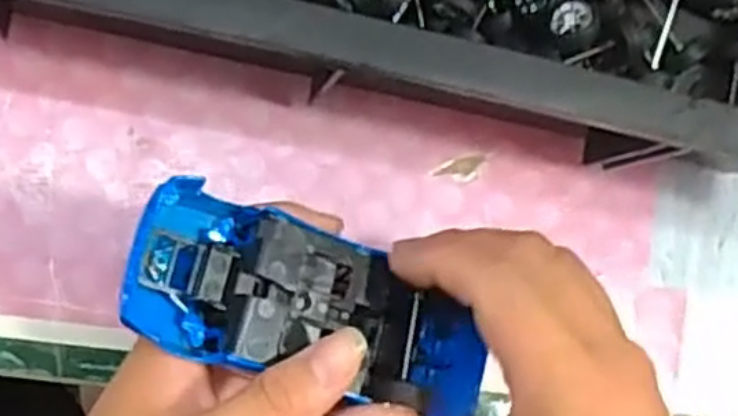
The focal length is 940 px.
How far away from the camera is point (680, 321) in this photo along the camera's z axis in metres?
0.424

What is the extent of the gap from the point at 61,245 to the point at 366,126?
136 millimetres

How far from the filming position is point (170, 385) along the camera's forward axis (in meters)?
0.293

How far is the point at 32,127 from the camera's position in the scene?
375 mm

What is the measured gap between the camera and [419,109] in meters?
0.412

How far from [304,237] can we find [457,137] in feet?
0.421

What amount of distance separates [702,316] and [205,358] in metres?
0.240

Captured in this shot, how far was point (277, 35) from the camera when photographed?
0.308 m

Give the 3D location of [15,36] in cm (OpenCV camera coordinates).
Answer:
(-14.1, -6.8, 37.5)

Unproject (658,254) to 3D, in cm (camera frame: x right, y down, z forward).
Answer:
(12.8, 2.1, 42.7)

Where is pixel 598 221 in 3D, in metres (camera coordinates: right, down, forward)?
(0.100, 0.007, 0.423)

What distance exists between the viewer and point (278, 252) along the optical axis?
0.303 m

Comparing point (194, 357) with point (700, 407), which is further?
point (700, 407)

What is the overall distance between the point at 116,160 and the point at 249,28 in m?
0.104

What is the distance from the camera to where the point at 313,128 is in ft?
1.312

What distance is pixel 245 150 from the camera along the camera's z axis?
1.284 ft

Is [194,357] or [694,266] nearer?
[194,357]

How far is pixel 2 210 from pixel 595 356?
0.236 metres

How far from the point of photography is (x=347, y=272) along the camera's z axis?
1.035 ft
